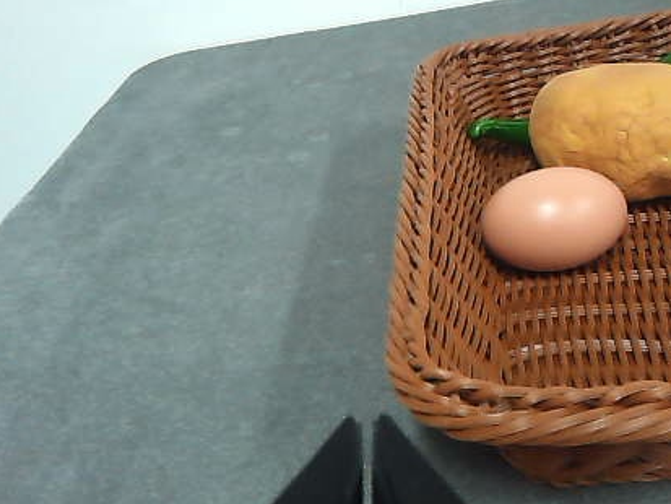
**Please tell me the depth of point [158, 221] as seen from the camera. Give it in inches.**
17.6

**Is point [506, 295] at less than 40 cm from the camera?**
Yes.

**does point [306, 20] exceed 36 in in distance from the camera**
No.

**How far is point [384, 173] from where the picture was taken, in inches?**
17.5

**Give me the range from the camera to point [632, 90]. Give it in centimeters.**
31.6

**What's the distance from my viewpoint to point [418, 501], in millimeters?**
91

